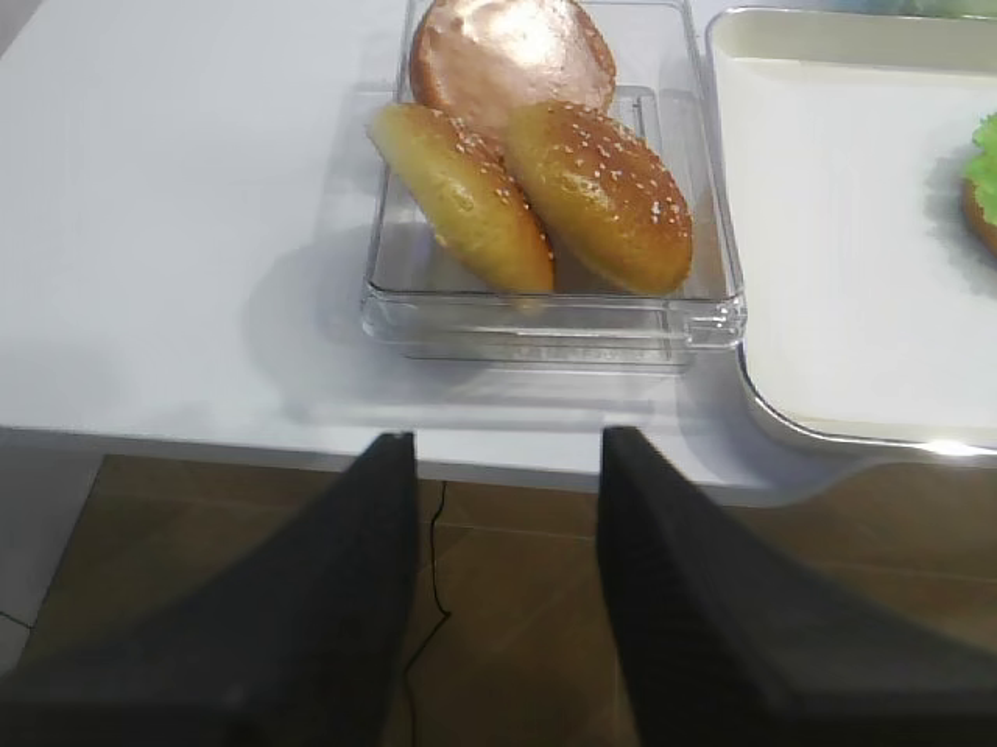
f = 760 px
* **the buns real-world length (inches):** 3.7
